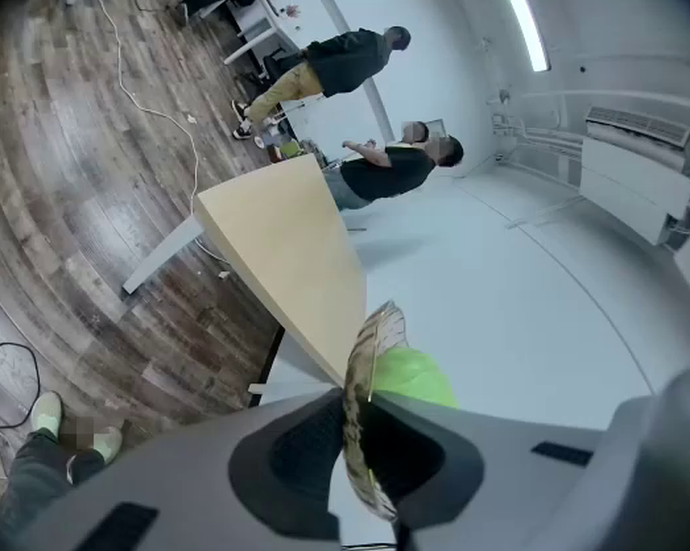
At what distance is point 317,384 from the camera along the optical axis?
40.77 inches

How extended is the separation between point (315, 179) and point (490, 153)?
2.957 meters

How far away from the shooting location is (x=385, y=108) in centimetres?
229.3

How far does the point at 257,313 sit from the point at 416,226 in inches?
66.86

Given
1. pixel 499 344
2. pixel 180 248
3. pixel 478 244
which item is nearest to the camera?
pixel 180 248

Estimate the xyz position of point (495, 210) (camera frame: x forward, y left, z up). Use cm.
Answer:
(165.6, -147.2, 66.9)

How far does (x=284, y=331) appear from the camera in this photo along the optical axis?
4.891 feet

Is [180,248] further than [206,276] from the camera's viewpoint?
No

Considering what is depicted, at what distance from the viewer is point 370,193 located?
1.393 metres

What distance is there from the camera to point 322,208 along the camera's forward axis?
1036mm

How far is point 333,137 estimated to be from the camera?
2.647 metres

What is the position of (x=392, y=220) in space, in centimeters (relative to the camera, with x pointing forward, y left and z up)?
(228.5, -55.6, 65.0)

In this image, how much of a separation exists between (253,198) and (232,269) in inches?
36.66

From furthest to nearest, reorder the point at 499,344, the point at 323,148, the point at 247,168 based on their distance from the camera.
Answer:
the point at 323,148
the point at 247,168
the point at 499,344

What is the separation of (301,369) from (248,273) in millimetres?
929

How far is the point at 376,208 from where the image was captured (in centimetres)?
274.8

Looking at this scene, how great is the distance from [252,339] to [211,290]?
44.1 cm

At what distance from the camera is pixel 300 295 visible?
0.622 meters

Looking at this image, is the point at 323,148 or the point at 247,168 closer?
the point at 247,168

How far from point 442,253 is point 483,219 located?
2.095ft

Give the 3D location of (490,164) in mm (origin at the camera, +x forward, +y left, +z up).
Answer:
(2441, -2179, 1735)

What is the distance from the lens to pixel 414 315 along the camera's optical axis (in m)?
1.158

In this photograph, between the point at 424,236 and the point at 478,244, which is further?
the point at 424,236
